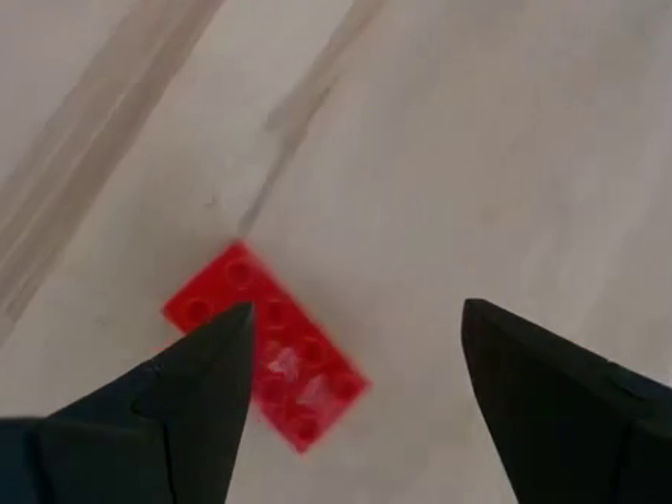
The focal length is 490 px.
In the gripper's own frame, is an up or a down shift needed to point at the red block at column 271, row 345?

Down.

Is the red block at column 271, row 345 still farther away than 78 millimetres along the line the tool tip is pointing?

No.

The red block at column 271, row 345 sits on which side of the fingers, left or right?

Left.

